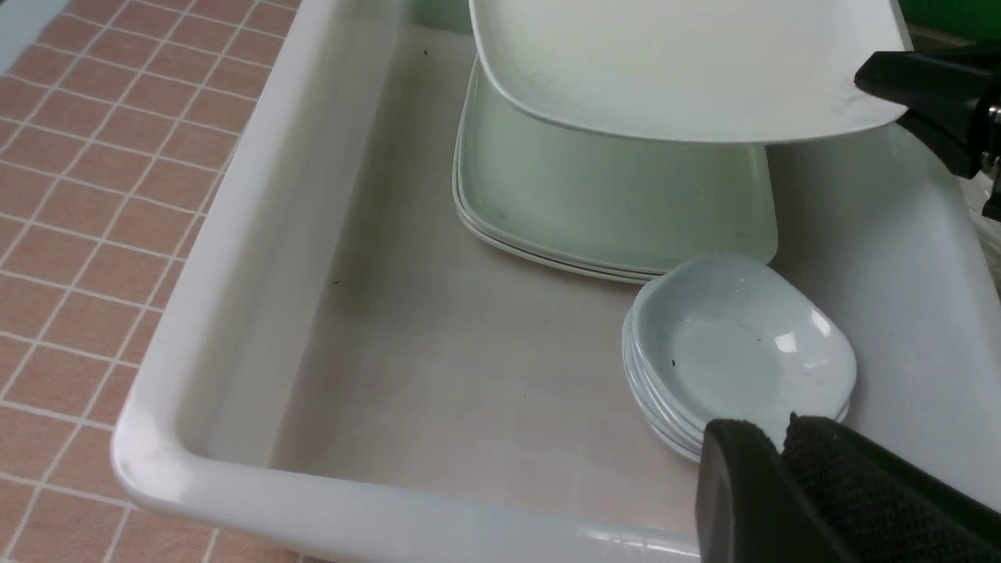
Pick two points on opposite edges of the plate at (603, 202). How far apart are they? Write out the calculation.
Physical span ≈ 24.0 cm
Opposite edges: (456, 145), (776, 238)
Span in the image = sqrt((776 - 456)^2 + (238 - 145)^2) = 333 px
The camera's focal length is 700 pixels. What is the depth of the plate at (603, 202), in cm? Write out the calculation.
Depth = focal length * physical span / span in the image = 700 * 24.0 / 333 = 50.5 cm
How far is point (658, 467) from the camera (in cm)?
44.4
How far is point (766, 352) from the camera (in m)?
0.466
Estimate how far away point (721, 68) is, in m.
0.391
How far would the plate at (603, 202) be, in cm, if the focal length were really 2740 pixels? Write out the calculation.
Depth = focal length * physical span / span in the image = 2740 * 24.0 / 333 = 197.5 cm
